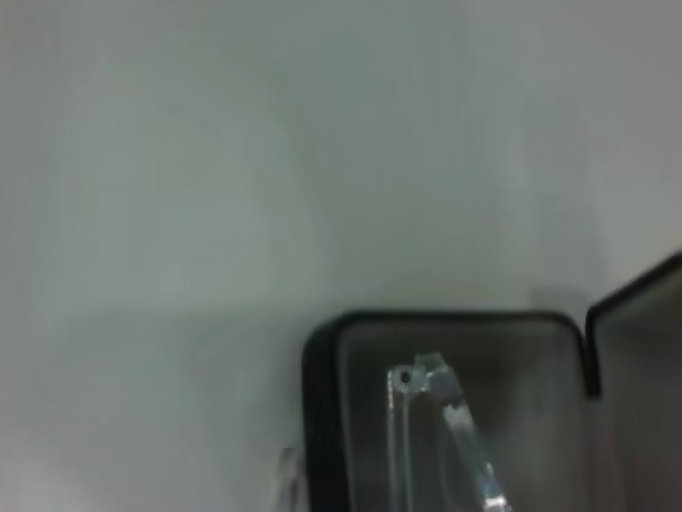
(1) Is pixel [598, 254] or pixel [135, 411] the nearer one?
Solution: Pixel [135, 411].
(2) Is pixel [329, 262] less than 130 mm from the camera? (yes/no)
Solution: No.
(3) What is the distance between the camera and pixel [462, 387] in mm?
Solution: ~223 mm.
